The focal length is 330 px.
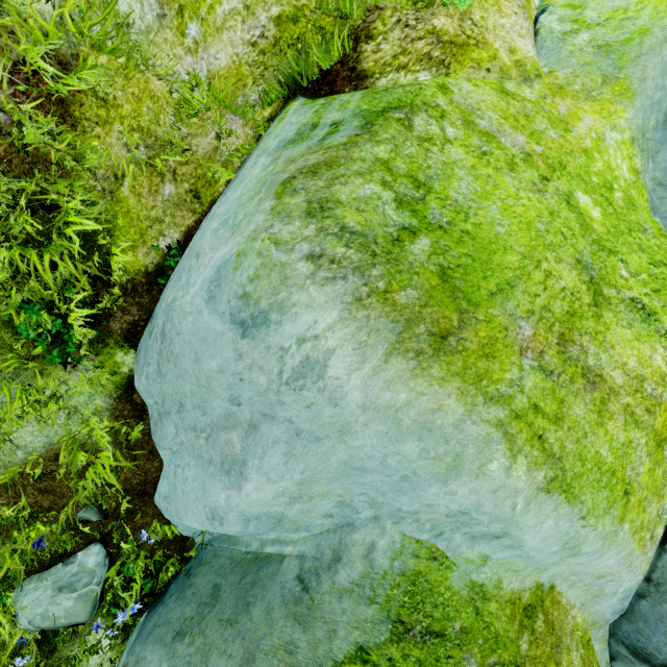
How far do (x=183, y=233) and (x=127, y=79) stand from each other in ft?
3.74

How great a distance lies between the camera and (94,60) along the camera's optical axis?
93.6 inches

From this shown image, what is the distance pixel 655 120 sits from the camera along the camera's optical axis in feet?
10.2

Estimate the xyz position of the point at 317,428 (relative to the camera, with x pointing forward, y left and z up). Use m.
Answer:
(1.86, 0.09, -0.53)

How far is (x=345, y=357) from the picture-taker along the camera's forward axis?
1713mm

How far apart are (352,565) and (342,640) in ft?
1.17

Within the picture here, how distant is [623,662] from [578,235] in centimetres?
301

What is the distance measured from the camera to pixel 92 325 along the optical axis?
2.75m

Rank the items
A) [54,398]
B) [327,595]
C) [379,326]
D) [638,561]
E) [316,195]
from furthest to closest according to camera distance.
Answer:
[54,398]
[638,561]
[327,595]
[316,195]
[379,326]

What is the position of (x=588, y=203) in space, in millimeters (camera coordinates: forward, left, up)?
(2605, -1991, 1014)

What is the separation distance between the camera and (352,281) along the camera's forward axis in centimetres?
173

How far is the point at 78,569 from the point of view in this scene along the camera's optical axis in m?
2.75

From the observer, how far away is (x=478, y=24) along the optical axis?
2844 mm

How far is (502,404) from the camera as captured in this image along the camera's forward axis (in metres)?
1.73

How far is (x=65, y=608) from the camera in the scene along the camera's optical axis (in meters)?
2.67

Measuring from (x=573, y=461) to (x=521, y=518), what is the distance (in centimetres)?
43

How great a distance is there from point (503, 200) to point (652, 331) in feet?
4.60

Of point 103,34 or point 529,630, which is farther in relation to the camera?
point 103,34

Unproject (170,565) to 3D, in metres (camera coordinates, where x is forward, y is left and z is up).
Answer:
(3.09, 1.51, -2.15)

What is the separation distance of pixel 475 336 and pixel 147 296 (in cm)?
271

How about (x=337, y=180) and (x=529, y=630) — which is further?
(x=529, y=630)

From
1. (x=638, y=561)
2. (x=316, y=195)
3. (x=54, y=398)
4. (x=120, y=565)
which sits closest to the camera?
(x=316, y=195)
